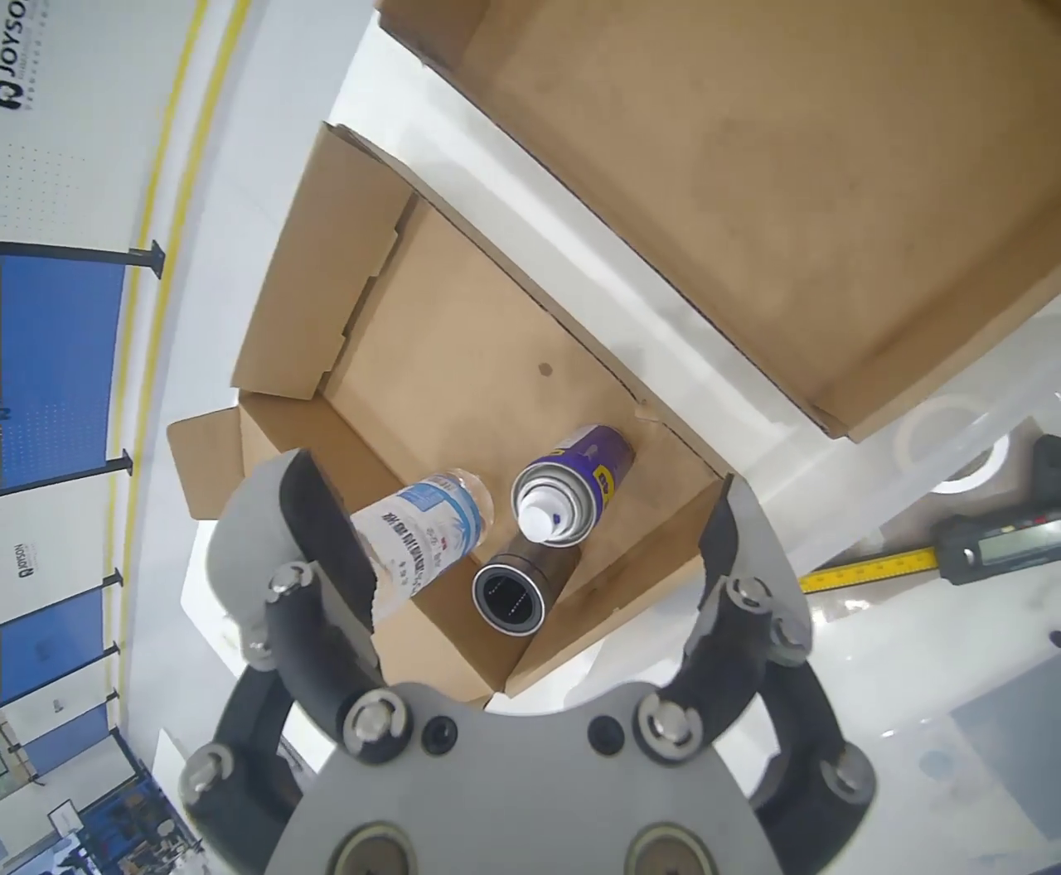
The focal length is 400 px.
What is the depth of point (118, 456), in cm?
248.1
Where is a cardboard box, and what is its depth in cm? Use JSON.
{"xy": [845, 181], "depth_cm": 18.1}
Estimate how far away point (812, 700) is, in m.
0.074
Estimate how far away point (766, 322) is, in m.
0.211
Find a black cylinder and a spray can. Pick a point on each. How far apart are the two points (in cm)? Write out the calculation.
Black cylinder: at (517, 587), depth ~ 25.7 cm
Spray can: at (561, 493), depth ~ 17.5 cm
Gap in the image plane ~ 7.2 cm
Depth gap = 25.7 - 17.5 = 8.2 cm
Straight-line distance = sqrt(gap in the image plane**2 + depth gap**2) = sqrt(7.2**2 + 8.2**2) = 10.9 cm
